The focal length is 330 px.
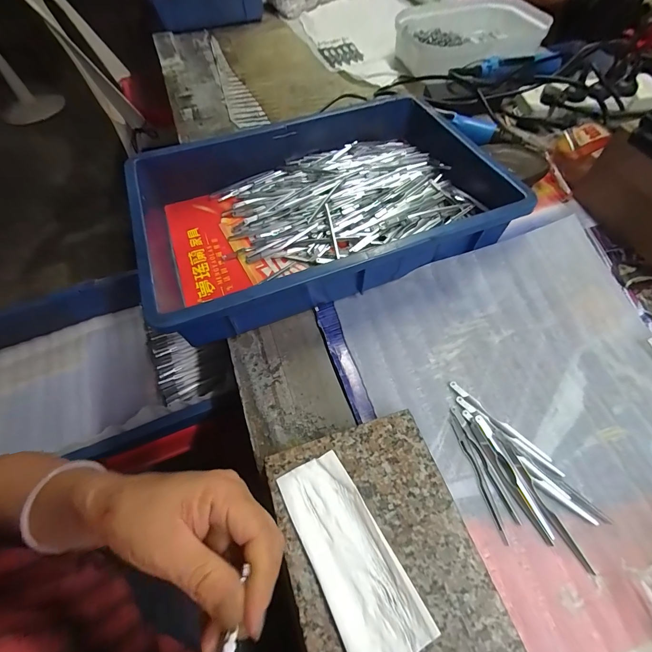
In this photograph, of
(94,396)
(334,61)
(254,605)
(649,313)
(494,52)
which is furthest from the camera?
(334,61)

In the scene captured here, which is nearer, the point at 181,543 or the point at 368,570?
the point at 181,543

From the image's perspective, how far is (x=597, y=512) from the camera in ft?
0.891

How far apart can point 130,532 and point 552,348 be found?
0.403 metres

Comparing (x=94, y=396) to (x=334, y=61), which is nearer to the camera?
(x=94, y=396)

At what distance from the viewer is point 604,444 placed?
30.1 centimetres

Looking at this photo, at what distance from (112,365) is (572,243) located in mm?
691

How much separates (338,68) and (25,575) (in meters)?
0.930

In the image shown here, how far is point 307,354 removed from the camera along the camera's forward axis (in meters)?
0.359

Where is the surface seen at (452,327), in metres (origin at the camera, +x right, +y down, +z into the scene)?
(0.143, 0.001, 0.372)

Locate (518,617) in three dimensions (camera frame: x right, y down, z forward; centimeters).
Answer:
(13.9, 21.1, 23.8)

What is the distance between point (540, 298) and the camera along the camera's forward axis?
37.5cm

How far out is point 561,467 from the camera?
291 mm

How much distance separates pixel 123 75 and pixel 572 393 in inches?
66.16

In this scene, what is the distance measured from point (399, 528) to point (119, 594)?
25.2 centimetres

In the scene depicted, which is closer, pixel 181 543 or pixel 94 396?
pixel 181 543

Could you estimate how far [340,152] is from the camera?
0.501 m

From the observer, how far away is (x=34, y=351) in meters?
0.570

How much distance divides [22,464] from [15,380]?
35.1cm

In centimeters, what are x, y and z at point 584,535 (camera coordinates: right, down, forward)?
(20.8, 16.8, 26.5)

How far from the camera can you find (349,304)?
0.386 metres

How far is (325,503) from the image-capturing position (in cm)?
25.0

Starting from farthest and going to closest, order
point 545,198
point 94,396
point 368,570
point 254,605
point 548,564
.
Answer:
point 94,396 → point 545,198 → point 548,564 → point 368,570 → point 254,605
